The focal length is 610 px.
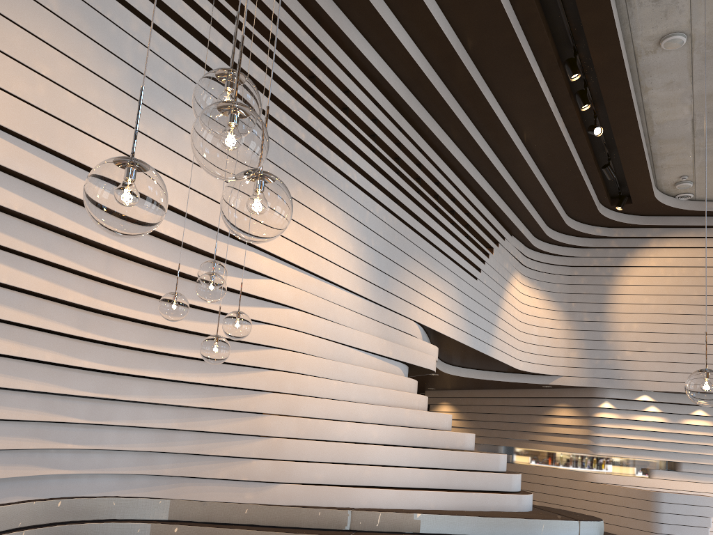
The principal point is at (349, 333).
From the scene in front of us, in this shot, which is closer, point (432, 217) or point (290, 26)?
point (290, 26)

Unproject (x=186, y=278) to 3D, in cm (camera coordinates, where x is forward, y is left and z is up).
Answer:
(443, 118, 40)

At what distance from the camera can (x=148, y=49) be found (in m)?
1.35

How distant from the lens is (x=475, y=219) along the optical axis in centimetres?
941

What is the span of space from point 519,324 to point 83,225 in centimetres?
913

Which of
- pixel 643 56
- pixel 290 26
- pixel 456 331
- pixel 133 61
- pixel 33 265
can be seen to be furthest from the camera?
pixel 456 331

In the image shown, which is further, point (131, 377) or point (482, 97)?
point (482, 97)

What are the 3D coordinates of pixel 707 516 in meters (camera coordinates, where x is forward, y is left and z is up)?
(10.80, -6.30, -3.21)

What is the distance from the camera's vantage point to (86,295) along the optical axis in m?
3.77

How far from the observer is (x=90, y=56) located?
11.3 feet

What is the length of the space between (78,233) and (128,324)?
83 centimetres

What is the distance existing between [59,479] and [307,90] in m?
3.80

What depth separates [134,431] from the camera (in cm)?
456

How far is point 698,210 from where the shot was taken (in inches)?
435

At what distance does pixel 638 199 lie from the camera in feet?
35.4

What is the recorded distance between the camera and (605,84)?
24.5 feet

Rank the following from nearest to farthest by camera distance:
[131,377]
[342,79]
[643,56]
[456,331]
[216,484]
[131,377], [216,484], [342,79], [643,56], [456,331]

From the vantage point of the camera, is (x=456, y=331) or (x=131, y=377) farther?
(x=456, y=331)

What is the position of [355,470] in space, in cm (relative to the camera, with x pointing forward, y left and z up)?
(526, -5, -117)

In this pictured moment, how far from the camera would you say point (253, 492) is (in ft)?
16.1

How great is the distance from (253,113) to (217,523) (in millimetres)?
4155

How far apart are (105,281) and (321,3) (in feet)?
10.8

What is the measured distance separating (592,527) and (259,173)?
5.38m
